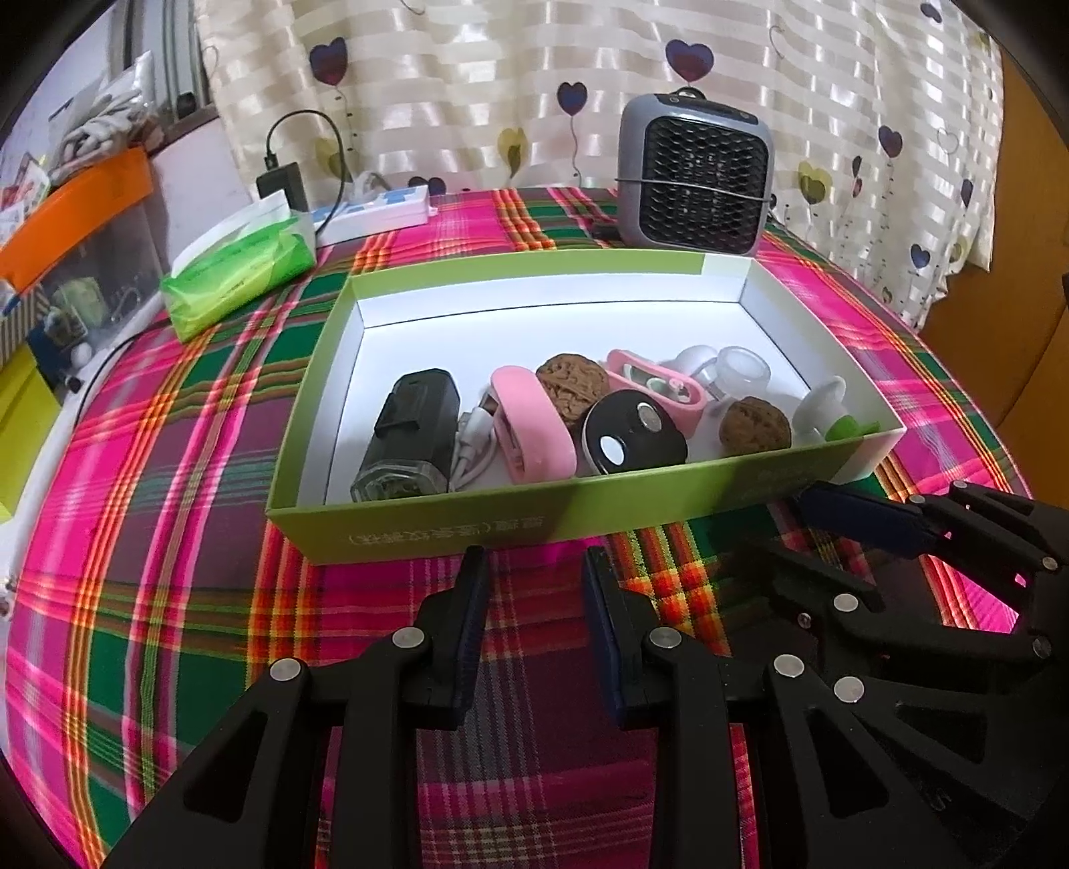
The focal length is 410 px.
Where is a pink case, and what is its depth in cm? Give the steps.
Position in the image: (536, 444)
Opposite edges: (496, 435), (558, 414)
Size in the image = √((558 - 496)² + (435 - 414)²) = 65 px
True size ≈ 2.2 cm
Depth = focal length · true size / size in the image = 410 · 2.2 / 65 = 13.9 cm
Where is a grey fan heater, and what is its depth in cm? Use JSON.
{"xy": [695, 161], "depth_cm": 21.6}
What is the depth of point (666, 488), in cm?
11.7
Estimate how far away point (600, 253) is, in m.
0.202
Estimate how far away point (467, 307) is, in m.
0.215
